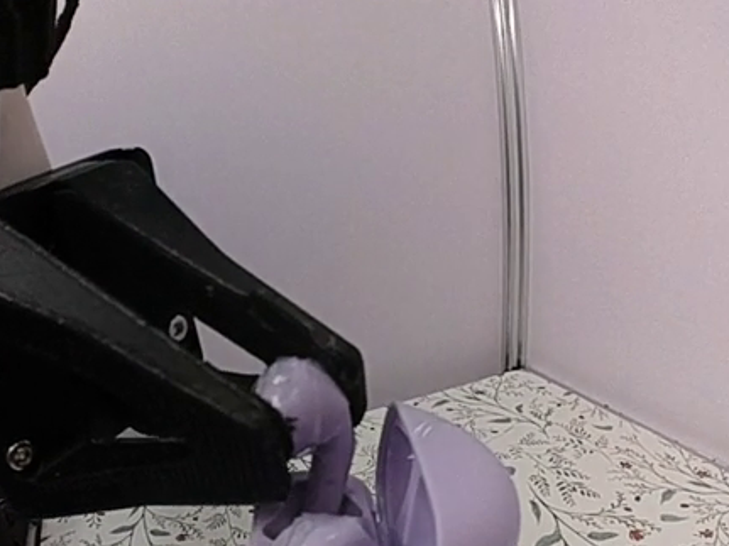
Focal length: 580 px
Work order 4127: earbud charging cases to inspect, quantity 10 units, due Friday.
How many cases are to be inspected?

The work order lists 10 units to inspect.

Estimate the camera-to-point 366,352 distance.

82.4 cm.

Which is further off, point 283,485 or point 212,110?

Point 212,110.

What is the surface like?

White with a leafy floral print

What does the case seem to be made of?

Glossy plastic

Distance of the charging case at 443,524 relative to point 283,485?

2.4 cm.

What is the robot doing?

Handling an earbud at its open case

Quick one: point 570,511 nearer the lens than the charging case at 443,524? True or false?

False.

